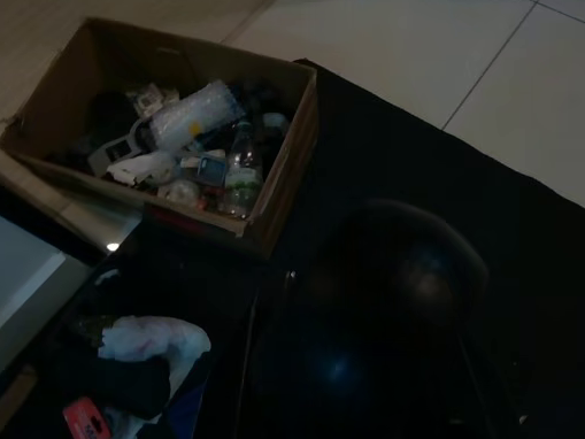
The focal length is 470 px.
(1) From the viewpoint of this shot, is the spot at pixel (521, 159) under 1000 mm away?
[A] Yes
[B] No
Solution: [A]
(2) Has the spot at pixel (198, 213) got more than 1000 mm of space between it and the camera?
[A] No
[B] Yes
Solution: [A]
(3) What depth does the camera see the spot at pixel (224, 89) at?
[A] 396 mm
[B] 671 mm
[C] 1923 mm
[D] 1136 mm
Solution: [B]
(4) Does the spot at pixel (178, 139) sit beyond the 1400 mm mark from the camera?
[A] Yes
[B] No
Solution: [B]
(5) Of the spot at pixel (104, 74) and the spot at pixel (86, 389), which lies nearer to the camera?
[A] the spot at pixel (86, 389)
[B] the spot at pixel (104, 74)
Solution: [A]
